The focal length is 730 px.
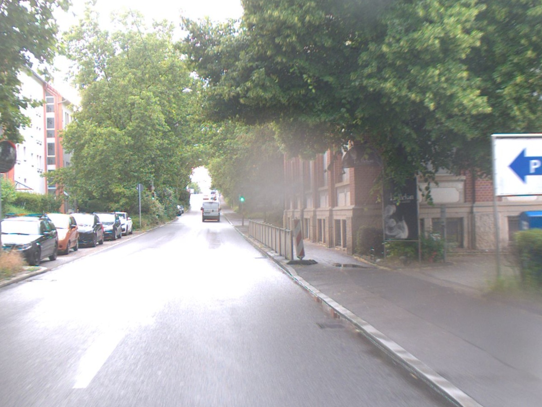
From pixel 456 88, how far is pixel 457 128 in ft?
6.13

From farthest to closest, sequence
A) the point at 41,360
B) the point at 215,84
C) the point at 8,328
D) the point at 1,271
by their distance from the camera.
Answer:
the point at 215,84
the point at 1,271
the point at 8,328
the point at 41,360

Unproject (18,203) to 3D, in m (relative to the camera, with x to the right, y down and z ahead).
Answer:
(-17.96, -0.02, 51.34)

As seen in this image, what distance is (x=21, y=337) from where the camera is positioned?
9295 mm

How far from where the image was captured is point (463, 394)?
253 inches

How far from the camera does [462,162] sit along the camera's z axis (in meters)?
21.0

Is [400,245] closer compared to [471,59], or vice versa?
[471,59]

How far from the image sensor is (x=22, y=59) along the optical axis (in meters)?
20.3

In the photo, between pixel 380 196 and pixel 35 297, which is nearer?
pixel 35 297

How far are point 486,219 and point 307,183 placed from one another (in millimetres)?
13934

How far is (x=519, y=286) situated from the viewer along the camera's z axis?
11245mm

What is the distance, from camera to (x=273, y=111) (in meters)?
18.7

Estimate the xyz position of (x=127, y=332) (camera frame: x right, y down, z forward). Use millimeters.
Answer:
(-1923, 1649, 9712)

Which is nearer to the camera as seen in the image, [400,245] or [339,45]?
[339,45]

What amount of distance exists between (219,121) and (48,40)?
498 cm

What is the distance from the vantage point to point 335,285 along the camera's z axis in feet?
51.8

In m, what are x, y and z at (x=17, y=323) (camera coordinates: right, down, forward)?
(-3.73, 1.67, 10.55)

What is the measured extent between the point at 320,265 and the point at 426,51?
6.93 metres

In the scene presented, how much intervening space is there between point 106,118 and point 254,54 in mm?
43088

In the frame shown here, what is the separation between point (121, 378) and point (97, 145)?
153ft

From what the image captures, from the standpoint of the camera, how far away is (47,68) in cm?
2192

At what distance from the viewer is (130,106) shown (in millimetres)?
54145

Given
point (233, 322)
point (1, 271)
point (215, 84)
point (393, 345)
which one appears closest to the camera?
point (393, 345)
